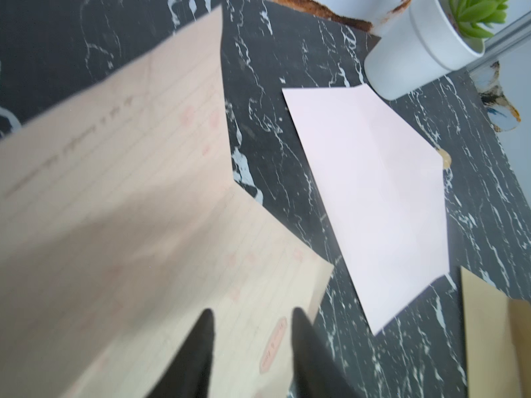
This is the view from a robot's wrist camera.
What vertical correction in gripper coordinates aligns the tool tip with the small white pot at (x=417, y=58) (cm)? Up: 10.1 centimeters.
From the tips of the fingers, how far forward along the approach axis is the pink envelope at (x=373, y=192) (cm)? 14.2 centimeters.
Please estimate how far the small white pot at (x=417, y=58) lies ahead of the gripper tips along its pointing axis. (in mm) 206 millimeters.
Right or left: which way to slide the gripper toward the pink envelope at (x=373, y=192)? Right.
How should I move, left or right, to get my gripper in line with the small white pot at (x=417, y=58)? Right.
